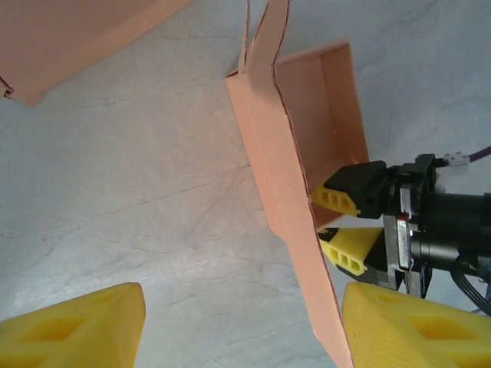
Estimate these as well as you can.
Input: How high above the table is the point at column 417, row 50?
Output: 0.000 meters
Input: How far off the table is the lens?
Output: 0.248 meters
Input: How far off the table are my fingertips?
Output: 0.173 meters
